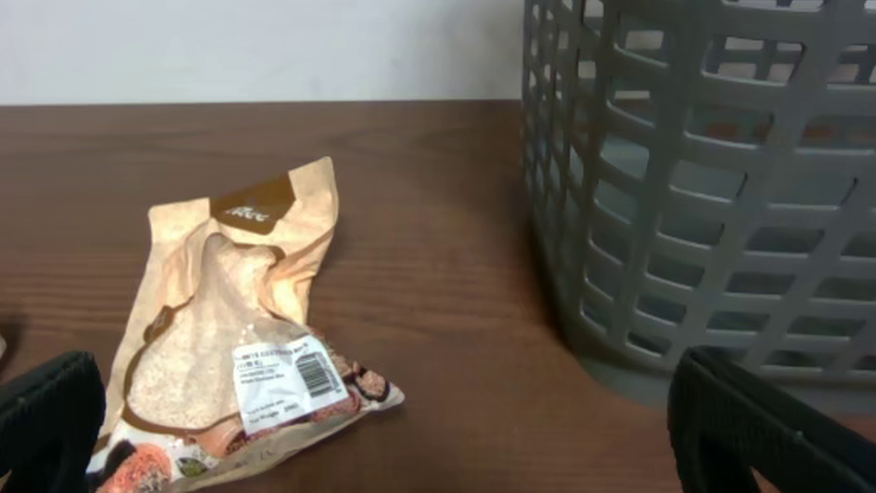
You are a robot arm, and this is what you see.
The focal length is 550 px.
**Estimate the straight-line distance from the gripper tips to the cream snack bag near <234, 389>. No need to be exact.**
7 in

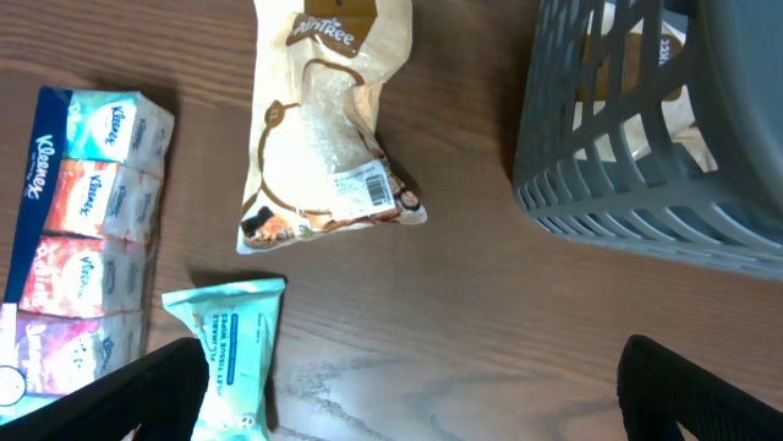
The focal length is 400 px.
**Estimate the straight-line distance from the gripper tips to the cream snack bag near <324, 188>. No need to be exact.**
9 in

